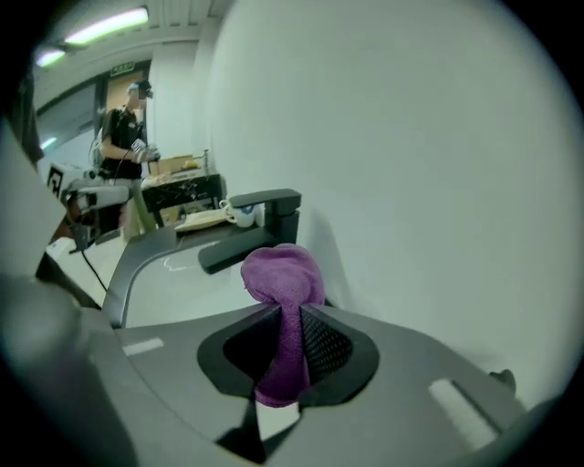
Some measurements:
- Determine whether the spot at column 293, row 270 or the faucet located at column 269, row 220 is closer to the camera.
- The spot at column 293, row 270
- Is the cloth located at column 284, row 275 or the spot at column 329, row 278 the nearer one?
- The cloth located at column 284, row 275
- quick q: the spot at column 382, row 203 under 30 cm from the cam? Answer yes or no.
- Yes
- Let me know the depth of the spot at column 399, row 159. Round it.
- Approximately 10 cm
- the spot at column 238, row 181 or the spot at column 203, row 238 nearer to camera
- The spot at column 203, row 238
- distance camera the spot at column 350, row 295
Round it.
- Approximately 21 cm
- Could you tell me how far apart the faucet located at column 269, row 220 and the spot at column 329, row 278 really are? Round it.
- Approximately 15 cm
